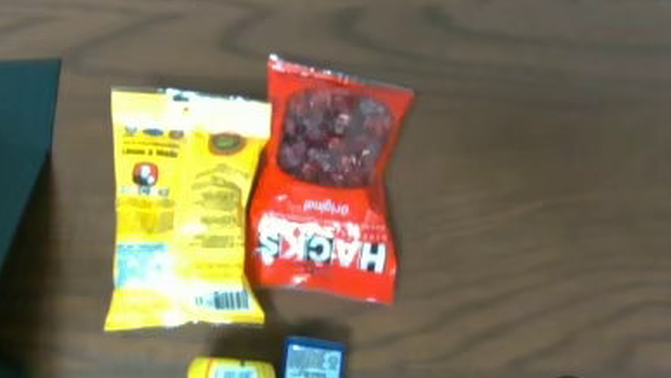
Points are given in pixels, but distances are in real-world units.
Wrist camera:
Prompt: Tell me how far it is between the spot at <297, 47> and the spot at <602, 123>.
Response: 24.2 cm

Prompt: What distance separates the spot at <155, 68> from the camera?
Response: 44.7 cm

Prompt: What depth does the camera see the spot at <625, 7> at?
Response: 49.5 cm

